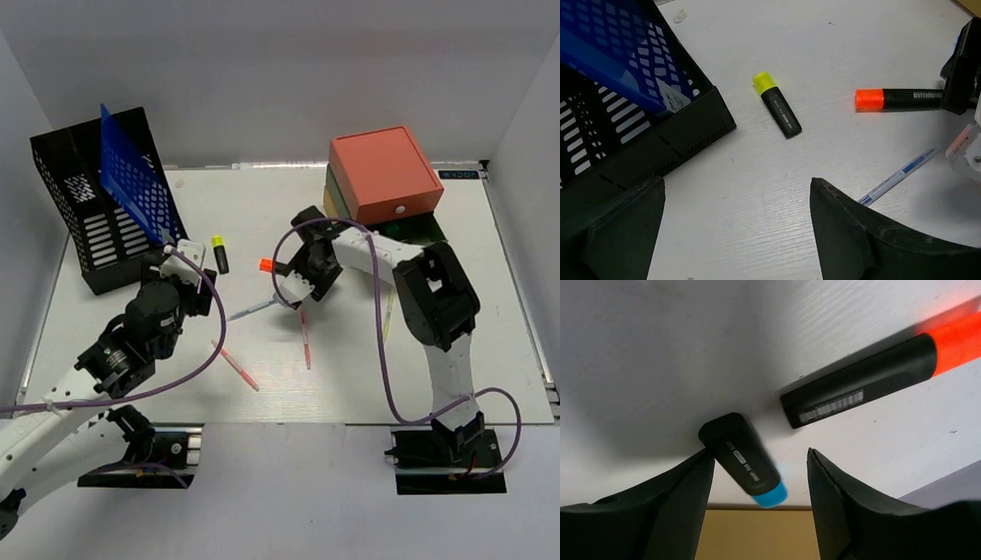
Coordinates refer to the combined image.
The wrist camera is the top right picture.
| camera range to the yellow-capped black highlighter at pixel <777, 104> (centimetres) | 41.4 |
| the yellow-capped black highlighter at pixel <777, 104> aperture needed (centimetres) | 2.6 |
